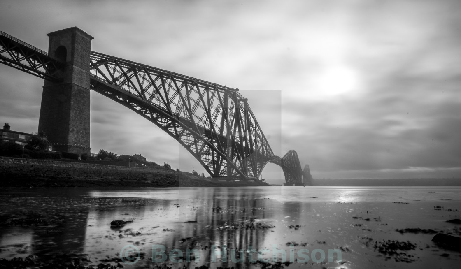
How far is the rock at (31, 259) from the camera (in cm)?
479.3
